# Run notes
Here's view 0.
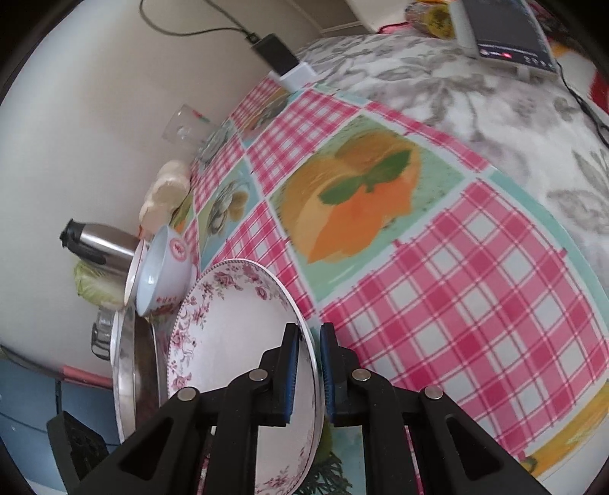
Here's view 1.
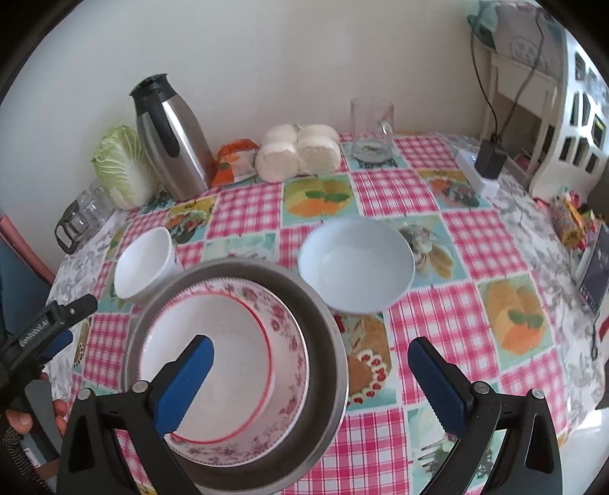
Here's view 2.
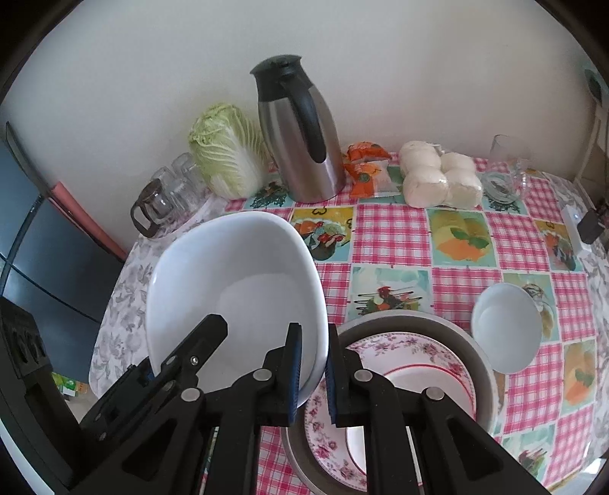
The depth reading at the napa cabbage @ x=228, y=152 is 37.1 cm.
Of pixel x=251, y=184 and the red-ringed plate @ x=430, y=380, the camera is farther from pixel x=251, y=184.
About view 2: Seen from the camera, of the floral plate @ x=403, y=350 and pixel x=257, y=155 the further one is pixel x=257, y=155.
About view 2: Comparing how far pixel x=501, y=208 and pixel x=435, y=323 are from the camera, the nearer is pixel x=435, y=323.
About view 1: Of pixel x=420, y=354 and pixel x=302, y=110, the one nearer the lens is pixel x=420, y=354.
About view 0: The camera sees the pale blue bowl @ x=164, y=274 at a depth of 20.0 cm.
